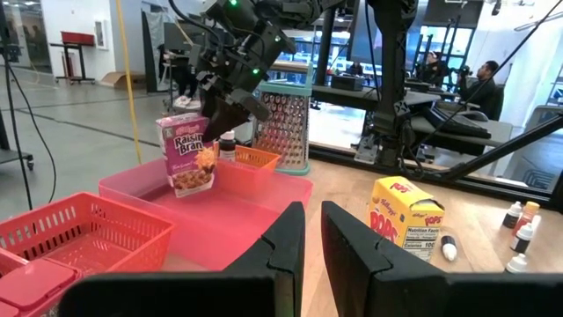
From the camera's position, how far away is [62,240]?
13.37 inches

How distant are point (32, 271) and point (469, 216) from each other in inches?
24.61

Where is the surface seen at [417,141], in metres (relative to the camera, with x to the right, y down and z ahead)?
(0.437, -0.066, 0.931)

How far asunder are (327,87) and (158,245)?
1.059 meters

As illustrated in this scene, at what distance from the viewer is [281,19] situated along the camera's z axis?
0.432m

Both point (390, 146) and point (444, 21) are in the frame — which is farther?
point (444, 21)

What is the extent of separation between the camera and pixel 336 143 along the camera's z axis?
3.206 feet

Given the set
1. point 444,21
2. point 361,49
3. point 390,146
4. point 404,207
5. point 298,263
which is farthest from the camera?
point 444,21

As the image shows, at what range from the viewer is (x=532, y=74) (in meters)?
3.203

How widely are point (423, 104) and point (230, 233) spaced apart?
1.160m

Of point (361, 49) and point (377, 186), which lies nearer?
point (377, 186)

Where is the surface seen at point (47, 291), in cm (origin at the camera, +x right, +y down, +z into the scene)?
(-15.5, 8.5, 18.5)

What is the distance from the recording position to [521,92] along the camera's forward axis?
330.0 cm

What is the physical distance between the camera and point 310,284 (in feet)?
1.071

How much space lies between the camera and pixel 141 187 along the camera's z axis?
1.455 ft

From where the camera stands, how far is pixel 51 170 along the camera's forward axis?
2357 millimetres

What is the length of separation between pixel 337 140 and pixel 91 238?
0.806 meters
